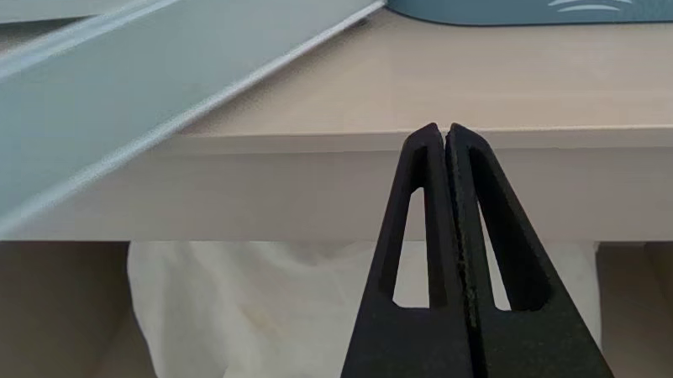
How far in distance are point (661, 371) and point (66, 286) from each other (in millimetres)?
784

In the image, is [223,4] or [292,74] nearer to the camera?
[223,4]

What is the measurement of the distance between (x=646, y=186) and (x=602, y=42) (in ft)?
0.355

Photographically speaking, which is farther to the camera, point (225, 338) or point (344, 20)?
point (225, 338)

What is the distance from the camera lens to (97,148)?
0.267 m

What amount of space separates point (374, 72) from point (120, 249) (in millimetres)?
632

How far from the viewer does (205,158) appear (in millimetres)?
340

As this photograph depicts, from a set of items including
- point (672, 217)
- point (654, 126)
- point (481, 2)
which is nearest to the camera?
point (654, 126)

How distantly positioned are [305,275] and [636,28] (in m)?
0.381

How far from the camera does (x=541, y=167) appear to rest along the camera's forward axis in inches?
12.27

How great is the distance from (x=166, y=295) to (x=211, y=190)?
0.299 meters

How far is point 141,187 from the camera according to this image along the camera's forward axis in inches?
14.44

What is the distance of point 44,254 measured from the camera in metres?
0.712

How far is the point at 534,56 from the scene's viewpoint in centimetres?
35.2

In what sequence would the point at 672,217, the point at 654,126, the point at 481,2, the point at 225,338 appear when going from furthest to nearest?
the point at 225,338 > the point at 481,2 > the point at 672,217 > the point at 654,126

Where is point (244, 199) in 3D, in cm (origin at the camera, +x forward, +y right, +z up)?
(36.4, -5.9, -0.6)

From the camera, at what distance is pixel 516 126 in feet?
0.980

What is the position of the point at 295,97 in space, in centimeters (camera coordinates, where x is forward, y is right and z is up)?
(35.0, -2.5, 5.9)

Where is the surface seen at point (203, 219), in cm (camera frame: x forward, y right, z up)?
(38.4, -8.9, -2.0)

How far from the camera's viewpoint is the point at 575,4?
1.196ft

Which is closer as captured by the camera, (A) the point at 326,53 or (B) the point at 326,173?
(B) the point at 326,173

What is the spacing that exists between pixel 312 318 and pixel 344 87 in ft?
1.076

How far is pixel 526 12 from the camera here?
375 mm
